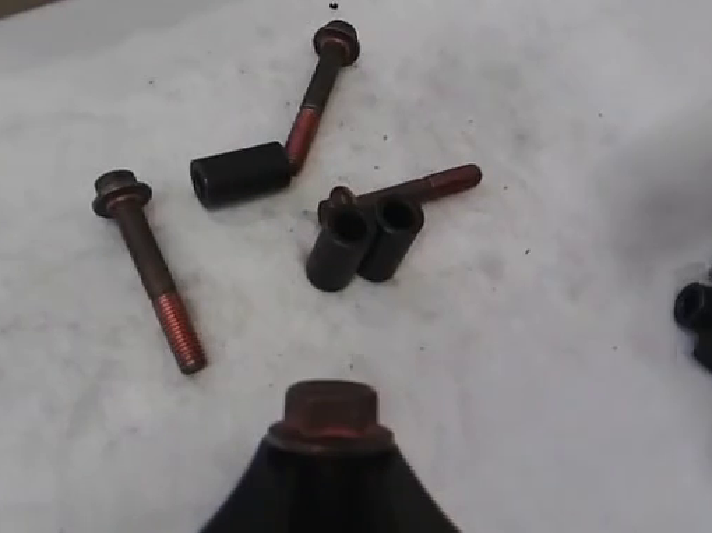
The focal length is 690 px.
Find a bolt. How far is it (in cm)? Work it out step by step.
Location: (122, 196)
Endpoints: (108, 174), (199, 340)
Size in the image = √((199 − 108)² + (340 − 174)²) = 189 px
Physical size ≈ 6.5 cm
Depth = focal length × physical size ÷ size in the image = 690 × 6.5 ÷ 189 = 23.7 cm
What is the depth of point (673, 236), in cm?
29.7
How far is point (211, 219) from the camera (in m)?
0.255
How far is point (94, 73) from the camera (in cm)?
27.4
